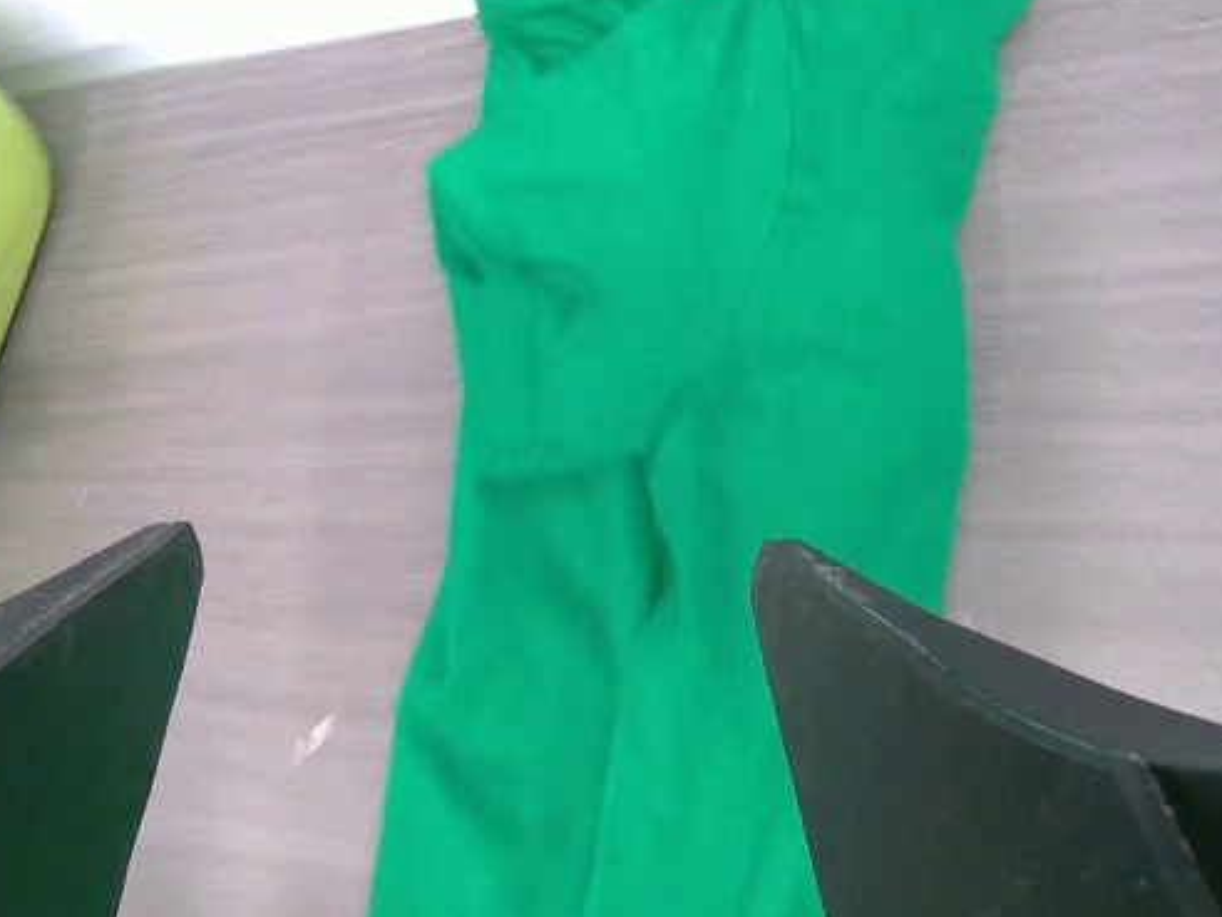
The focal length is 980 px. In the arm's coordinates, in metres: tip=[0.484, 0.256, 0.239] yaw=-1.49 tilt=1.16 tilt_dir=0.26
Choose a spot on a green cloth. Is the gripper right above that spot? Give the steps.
Green cloth: pixel (701, 200)
Going straight down, the gripper lands at: (713, 638)
Error right in the picture ≈ 0.005 m
Error up in the picture ≈ 0.168 m
Picture right, in the arm's axes = (cos(yaw), sin(yaw)) = (cos(-1.49), sin(-1.49)) = (0.081, -0.997)
Picture up, in the arm's axes = (-sin(yaw), cos(yaw)) = (0.997, 0.081)
Move = error right * picture right + error up * picture up = 0.005 * (0.081, -0.997) + 0.168 * (0.997, 0.081) = (0.168, 0.009) m
Target = tip + move = (0.484, 0.256) + (0.168, 0.009) = (0.652, 0.265) m
Distance to move = sqrt(0.168^2 + 0.009^2) = 0.168 m
Lined up (within 0.02 m)? 0.168 >= 0.02, so no
